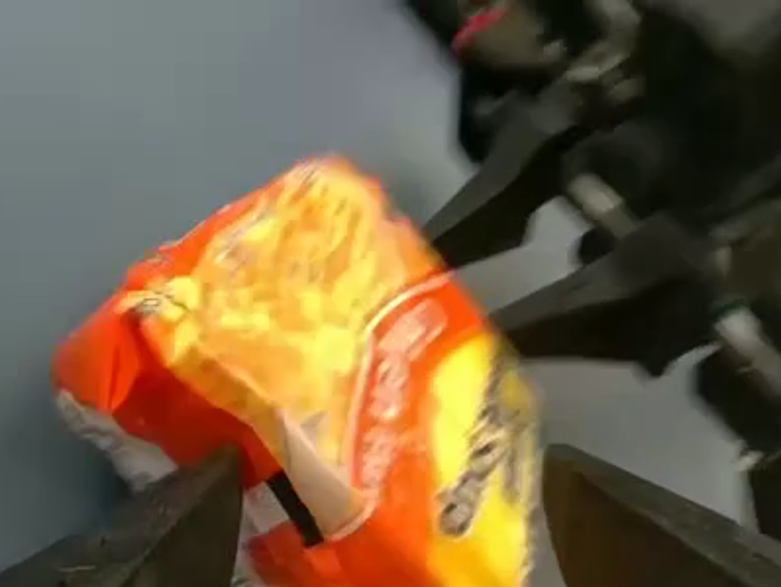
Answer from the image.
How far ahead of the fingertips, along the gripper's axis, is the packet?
Roughly 1.7 cm.
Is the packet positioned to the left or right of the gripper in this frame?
Left.
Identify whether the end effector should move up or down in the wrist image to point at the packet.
Up.
